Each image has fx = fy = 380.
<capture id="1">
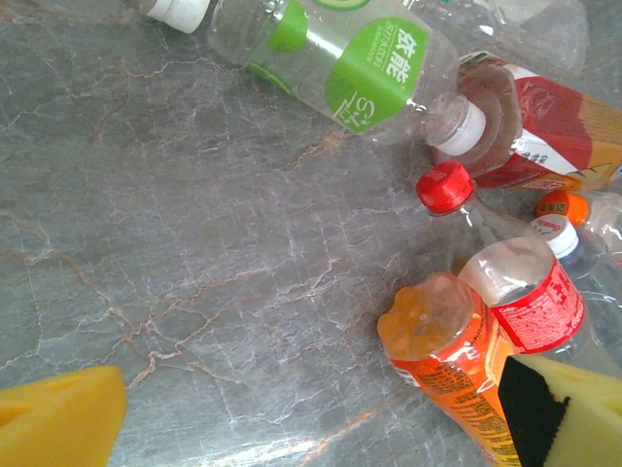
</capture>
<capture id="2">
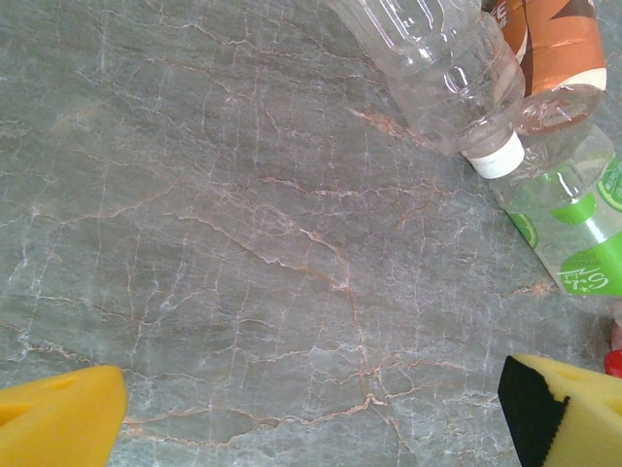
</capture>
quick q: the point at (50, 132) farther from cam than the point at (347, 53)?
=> No
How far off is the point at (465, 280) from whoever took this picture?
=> 0.247 m
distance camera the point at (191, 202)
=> 0.190 m
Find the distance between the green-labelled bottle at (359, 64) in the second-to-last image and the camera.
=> 0.174 m
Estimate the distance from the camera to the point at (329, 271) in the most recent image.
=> 0.214 m
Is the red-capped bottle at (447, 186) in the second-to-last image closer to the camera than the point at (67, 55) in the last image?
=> No
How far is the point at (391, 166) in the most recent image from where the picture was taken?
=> 0.233 m
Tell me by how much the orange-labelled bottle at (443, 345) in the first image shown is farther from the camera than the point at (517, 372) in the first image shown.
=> 0.102 m
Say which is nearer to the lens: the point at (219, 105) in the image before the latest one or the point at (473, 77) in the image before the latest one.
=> The point at (219, 105) in the image before the latest one
